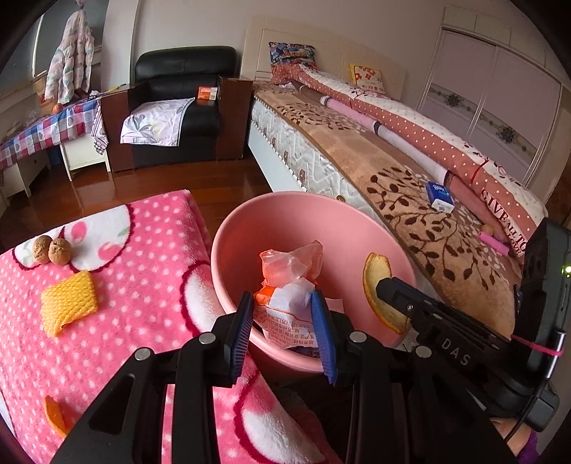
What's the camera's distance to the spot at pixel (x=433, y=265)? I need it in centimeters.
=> 31.1 centimeters, roughly.
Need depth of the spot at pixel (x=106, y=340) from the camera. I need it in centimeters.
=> 13.9 centimeters, roughly.
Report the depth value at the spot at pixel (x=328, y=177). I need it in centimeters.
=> The camera is 58.8 centimeters from the spot at pixel (x=328, y=177).
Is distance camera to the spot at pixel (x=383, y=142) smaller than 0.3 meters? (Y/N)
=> N.
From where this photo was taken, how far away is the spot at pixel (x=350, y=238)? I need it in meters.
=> Around 0.307 meters.
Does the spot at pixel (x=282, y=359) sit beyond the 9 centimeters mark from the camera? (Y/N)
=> Y.
